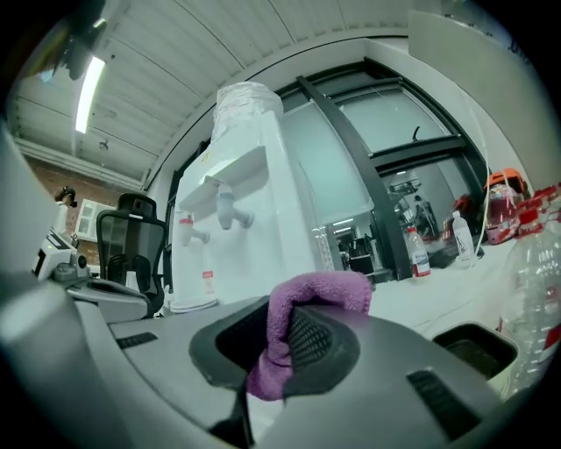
### I'm trying to tell which is farther from the camera, the cloth near (277, 326) or pixel (209, 253). Return JSON.
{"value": "pixel (209, 253)"}

### Hey, which is nearer the camera, pixel (242, 218) or pixel (394, 157)? Return JSON.
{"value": "pixel (242, 218)"}

### Estimate the camera's range to pixel (271, 155). (in centimetres) Return JSON.
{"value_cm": 16.5}

### what is distance between pixel (245, 228) and the cloth near (277, 326)
(in centimetres) Return JSON.
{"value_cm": 14.4}

### Distance of pixel (229, 241) from the lens in centimetres? Return JSON.
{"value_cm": 20.9}

### Find the real distance, not the image one, between pixel (394, 157) and pixel (242, 218). (in centimetres) Return JSON.
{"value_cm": 90.9}

### Work out how far pixel (268, 345) is from the camera's viewpoint. (in centimetres) Return JSON.
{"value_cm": 8.7}

### What's the depth of pixel (245, 228) in this frame in centimetres? Return JSON.
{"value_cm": 19.7}

